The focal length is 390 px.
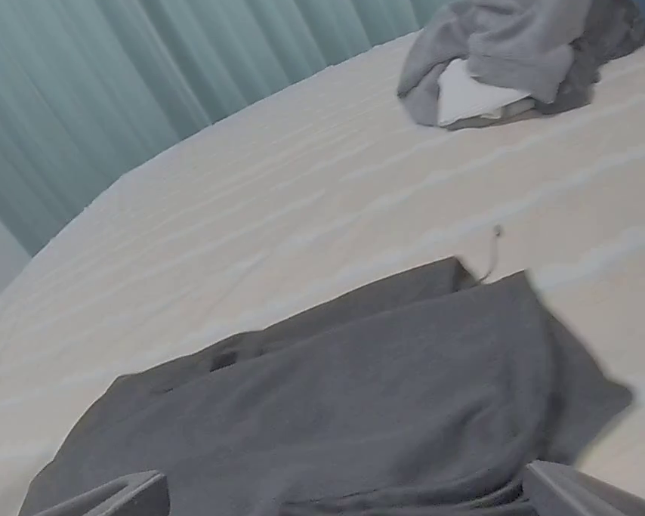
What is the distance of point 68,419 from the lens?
291 mm

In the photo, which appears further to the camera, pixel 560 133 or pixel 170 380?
pixel 560 133

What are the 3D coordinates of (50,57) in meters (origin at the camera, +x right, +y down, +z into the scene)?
(-1.284, -0.955, 1.526)

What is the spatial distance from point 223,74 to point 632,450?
5.827 feet

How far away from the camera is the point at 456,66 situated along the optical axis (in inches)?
15.28

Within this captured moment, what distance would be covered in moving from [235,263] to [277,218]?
0.068 m

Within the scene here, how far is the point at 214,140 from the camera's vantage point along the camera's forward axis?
3.417 ft

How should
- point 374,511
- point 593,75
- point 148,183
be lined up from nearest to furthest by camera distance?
point 374,511
point 593,75
point 148,183

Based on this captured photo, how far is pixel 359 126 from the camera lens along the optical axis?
524 mm

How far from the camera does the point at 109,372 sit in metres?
0.316

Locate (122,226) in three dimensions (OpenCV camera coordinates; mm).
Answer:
(-405, -67, 748)

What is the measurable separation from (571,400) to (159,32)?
1.856m

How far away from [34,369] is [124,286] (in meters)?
0.157

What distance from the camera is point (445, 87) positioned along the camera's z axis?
15.24 inches

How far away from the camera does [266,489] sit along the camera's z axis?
0.456 feet

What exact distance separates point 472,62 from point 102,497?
1.337 ft

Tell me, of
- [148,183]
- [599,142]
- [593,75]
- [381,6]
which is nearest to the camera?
[599,142]

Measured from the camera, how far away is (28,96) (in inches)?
64.46

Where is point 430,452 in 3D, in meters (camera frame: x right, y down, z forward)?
(0.038, 0.068, 0.124)

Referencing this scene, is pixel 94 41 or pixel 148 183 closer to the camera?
pixel 148 183

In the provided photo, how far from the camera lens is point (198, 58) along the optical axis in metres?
1.536

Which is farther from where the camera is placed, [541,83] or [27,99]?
[27,99]

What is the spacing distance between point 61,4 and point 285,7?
102.4cm
